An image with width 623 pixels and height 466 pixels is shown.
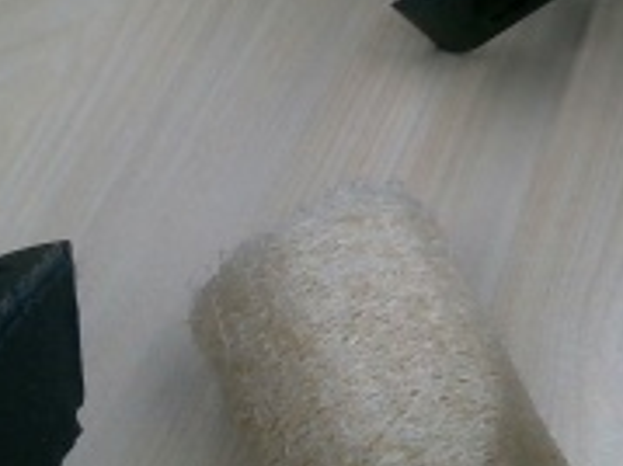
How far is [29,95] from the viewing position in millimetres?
194

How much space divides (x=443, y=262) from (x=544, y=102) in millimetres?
95

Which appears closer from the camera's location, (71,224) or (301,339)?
(301,339)

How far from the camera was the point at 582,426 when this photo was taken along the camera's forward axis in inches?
6.28

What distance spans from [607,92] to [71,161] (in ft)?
0.466

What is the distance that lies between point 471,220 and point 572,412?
0.050 meters

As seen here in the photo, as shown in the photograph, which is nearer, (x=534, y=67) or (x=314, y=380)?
(x=314, y=380)

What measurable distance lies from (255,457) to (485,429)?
0.038 m

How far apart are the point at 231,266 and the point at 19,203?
3.01 inches

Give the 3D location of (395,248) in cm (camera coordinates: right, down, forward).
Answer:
(1.3, 0.3, 12.1)

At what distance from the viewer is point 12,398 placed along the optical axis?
0.077 m

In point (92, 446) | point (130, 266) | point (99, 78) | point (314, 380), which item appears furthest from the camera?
point (99, 78)

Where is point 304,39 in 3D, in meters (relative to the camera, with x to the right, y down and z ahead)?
(-0.002, -0.053, 0.209)

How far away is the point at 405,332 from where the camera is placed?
115 mm

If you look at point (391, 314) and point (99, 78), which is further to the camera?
point (99, 78)

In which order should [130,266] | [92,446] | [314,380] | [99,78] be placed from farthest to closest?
[99,78], [130,266], [92,446], [314,380]

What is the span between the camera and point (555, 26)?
8.52 inches

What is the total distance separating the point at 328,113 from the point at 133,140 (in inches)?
1.97

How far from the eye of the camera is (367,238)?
4.77 inches

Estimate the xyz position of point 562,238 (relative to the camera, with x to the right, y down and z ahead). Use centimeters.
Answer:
(6.0, 0.1, 18.2)

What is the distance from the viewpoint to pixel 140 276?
0.560ft

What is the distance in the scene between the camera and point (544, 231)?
182 millimetres

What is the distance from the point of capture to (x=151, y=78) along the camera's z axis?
0.654ft
